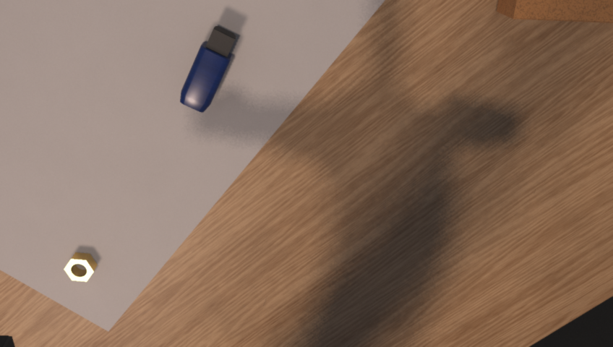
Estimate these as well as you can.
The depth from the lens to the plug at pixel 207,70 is 31.6 centimetres.
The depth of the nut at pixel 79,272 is 38.0 centimetres.
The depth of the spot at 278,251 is 38.5 centimetres.
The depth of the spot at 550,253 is 39.2 centimetres.
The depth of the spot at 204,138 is 34.9 centimetres.
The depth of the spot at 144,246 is 37.8 centimetres.
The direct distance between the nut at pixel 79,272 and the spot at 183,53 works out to 16.1 centimetres.
